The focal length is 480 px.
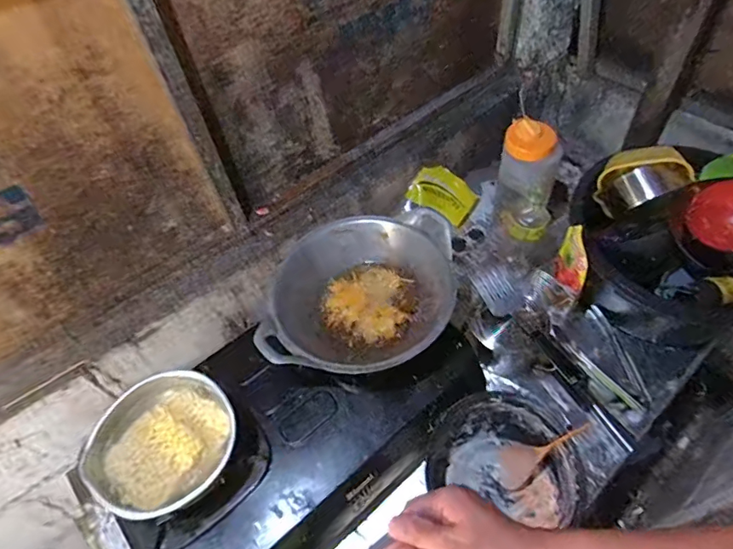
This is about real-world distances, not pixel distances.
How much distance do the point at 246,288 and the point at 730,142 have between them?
1.14m

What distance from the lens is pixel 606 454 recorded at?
828mm

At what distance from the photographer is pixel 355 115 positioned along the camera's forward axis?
3.403 feet

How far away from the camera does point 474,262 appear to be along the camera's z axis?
1.08 meters

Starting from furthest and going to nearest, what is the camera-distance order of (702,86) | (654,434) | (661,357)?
(654,434) > (702,86) > (661,357)

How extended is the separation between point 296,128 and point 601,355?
760mm

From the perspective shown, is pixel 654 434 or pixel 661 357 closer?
pixel 661 357

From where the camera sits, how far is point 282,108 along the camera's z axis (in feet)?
2.99

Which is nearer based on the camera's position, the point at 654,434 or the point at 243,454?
the point at 243,454

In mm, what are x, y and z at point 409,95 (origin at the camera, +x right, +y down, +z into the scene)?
(102, -416, 1096)

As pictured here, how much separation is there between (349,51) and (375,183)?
0.977ft

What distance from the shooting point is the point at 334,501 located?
74.7 centimetres

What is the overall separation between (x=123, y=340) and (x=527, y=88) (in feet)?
3.68

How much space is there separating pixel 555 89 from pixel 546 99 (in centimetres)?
3.2

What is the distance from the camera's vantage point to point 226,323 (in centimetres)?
105.4

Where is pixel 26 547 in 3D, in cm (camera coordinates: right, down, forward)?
(-70.9, 57.3, 108.4)

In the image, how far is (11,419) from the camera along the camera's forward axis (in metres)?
0.88

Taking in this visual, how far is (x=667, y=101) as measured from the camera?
1.07m

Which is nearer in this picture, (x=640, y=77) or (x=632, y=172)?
(x=632, y=172)

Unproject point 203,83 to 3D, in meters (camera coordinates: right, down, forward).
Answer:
(-0.260, -0.310, 0.790)

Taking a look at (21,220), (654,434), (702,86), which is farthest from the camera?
(654,434)

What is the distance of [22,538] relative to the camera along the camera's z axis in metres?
1.06

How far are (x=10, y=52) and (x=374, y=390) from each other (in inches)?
26.61
